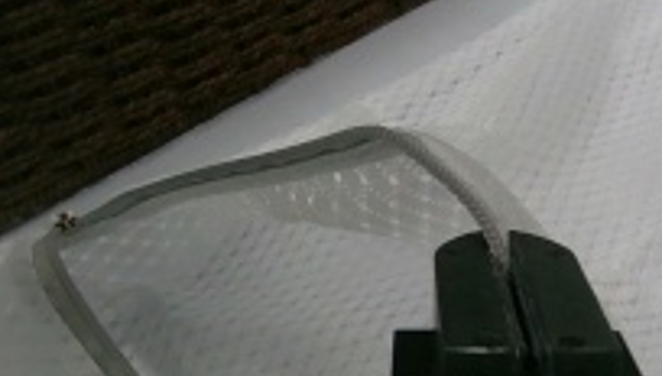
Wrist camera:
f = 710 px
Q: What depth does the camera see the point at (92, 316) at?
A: 23.6 centimeters.
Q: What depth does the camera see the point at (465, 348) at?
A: 7.6 centimeters.
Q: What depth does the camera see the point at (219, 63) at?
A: 30.6 centimeters.
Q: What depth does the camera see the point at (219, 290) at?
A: 23.0 centimeters.
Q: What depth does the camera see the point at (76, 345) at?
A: 22.8 centimeters.
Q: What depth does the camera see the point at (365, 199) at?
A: 24.2 centimeters.
